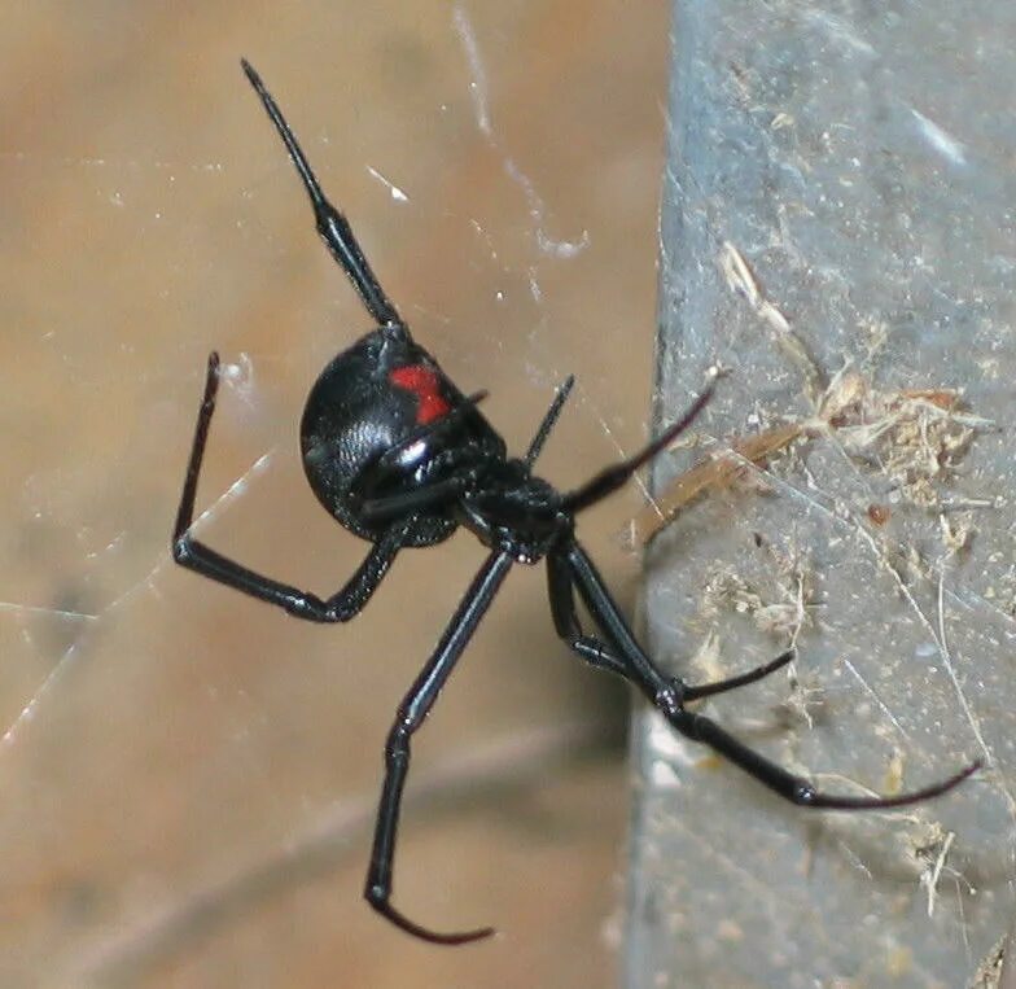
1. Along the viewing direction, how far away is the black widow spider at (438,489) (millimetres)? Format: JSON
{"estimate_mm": 75}
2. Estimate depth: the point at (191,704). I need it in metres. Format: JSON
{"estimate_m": 0.103}
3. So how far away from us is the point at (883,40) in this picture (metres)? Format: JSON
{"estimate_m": 0.086}
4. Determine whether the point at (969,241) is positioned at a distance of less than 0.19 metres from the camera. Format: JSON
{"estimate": true}
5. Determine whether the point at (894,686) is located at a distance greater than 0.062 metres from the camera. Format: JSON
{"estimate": true}
